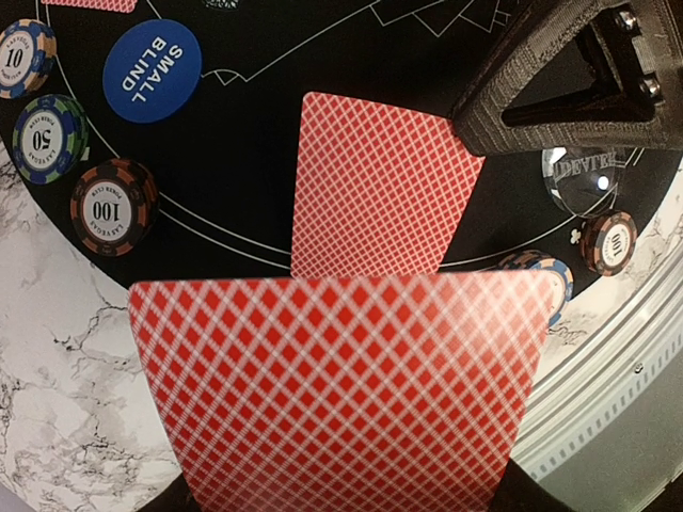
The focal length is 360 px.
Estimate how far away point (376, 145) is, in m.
0.12
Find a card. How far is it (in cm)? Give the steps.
Pixel: (387, 176)
Opposite edges: (297, 184), (469, 199)
Apparent size = √((469 - 297)² + (199 - 184)²) = 173 px
Physical size ≈ 6.2 cm
Distance = focal length × physical size / apparent size = 360 × 6.2 / 173 = 12.9 cm
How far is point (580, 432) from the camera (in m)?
0.25
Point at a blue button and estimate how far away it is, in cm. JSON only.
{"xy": [153, 68], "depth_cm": 12.5}
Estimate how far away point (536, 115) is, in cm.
9.8
